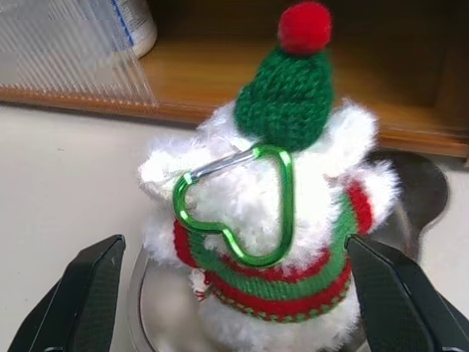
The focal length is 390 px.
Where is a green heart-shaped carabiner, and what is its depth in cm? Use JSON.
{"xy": [261, 151], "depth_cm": 12.7}
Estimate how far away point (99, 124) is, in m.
0.351
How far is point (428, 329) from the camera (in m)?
0.070
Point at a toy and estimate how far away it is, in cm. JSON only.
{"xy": [290, 310], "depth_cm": 15.0}
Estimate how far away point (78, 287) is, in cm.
8.1
